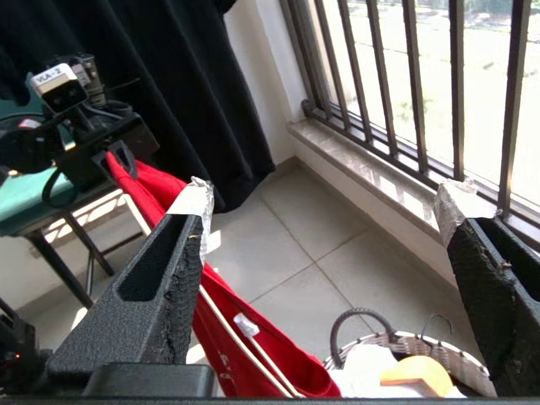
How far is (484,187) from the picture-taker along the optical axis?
0.833 meters

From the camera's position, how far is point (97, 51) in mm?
611

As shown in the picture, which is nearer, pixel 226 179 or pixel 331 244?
pixel 226 179

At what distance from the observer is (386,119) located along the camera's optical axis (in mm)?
1039

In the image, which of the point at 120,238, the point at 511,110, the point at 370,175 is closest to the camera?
the point at 511,110

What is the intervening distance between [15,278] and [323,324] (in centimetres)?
134.5

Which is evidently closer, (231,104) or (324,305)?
(231,104)

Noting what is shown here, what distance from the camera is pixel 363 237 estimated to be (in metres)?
1.313

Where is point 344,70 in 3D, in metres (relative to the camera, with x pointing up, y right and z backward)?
(0.437, 0.247, -1.190)

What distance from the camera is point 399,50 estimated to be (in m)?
0.884

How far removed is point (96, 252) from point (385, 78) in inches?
52.89

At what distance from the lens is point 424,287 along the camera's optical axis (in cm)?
107.5

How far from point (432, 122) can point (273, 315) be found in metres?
0.759

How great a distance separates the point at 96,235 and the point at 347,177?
1.137m

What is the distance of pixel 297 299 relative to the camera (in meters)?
1.207

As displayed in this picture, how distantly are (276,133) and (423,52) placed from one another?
888 millimetres

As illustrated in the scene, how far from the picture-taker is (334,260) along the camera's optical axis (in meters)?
1.281

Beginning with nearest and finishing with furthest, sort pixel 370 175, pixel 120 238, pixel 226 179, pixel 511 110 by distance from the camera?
pixel 511 110
pixel 226 179
pixel 370 175
pixel 120 238

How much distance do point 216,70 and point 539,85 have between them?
1.943ft

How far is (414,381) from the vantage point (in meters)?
0.601

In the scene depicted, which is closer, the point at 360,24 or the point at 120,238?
the point at 360,24

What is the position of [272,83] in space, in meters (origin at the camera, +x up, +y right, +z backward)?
(0.486, 0.013, -1.499)

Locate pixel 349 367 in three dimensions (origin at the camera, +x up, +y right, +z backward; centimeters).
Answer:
(-30.5, 14.6, -66.0)
